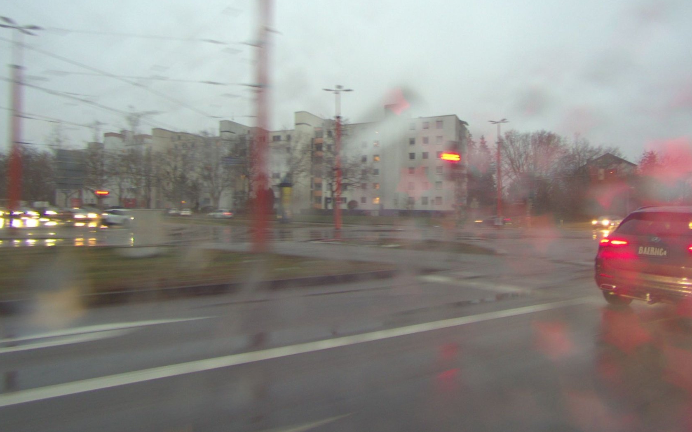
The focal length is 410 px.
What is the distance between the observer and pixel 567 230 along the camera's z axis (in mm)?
6022

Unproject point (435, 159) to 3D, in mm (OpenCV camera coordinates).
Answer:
(16927, -10332, 77390)

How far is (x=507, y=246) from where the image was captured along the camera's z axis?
56.2 feet

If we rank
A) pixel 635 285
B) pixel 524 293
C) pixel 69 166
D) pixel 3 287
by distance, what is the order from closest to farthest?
1. pixel 635 285
2. pixel 3 287
3. pixel 524 293
4. pixel 69 166

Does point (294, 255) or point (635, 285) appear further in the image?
point (294, 255)

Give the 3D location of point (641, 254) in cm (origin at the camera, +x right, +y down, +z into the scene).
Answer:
(377, 47, 535)

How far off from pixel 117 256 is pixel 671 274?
11998 mm

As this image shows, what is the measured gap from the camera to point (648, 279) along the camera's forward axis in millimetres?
5321

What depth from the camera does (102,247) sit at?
14.1 metres

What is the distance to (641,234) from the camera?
17.7ft

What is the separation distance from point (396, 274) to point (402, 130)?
73.1 metres

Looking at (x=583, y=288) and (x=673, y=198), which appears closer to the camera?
(x=673, y=198)

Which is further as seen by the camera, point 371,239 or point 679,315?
point 371,239

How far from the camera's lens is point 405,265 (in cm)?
965

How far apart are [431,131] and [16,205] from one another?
66.4 metres

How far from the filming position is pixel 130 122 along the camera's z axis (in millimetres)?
49111

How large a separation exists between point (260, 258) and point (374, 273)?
3.47 meters

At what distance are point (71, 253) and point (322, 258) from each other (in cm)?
758

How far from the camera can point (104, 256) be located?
11.0m

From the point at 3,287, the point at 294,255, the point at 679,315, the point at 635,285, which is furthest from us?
the point at 294,255

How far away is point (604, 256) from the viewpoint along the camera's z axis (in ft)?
18.6

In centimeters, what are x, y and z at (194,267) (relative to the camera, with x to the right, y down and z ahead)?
(-321, 104, 849)

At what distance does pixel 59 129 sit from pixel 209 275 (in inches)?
2615
